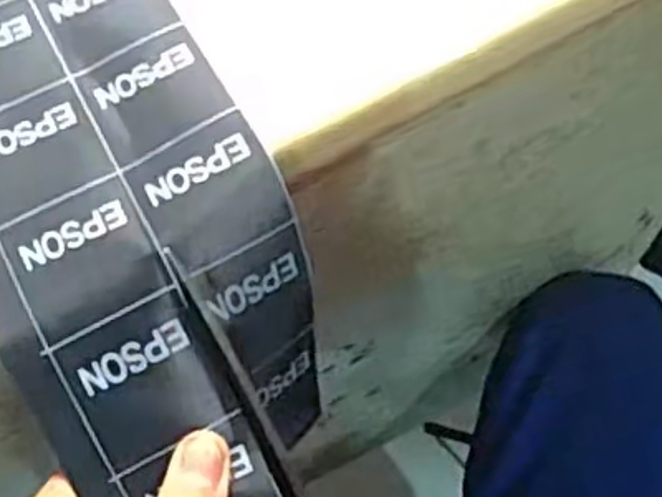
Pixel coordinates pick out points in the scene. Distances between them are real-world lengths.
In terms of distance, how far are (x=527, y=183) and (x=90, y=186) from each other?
28.6cm

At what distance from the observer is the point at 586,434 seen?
570 mm

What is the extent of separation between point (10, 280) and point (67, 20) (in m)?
0.092

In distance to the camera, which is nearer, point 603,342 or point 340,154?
point 340,154

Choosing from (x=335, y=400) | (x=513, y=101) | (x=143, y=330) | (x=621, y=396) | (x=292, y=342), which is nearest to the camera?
(x=143, y=330)

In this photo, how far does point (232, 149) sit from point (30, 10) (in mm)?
91

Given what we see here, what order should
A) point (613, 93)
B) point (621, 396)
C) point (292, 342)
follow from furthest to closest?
point (621, 396)
point (613, 93)
point (292, 342)

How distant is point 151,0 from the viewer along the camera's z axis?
1.035 ft

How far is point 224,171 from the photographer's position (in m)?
0.282

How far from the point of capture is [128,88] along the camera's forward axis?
0.298 meters

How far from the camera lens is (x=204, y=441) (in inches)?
10.55

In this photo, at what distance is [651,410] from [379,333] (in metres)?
0.162

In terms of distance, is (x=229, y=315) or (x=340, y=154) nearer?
(x=229, y=315)

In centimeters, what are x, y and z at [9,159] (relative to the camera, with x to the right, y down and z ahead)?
(-9.7, -2.7, 28.9)

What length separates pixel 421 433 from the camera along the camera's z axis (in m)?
1.010

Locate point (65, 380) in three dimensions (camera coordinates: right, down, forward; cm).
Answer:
(-7.3, 3.6, 26.6)

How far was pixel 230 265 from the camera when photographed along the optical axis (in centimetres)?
28.0

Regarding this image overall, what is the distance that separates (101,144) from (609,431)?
0.386 m

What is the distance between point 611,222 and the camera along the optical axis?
0.652 m

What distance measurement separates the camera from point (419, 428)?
1012mm

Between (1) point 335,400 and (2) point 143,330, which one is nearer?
(2) point 143,330

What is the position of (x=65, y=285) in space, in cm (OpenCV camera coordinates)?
(-7.5, 1.0, 27.2)

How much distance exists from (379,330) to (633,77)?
21.0 centimetres
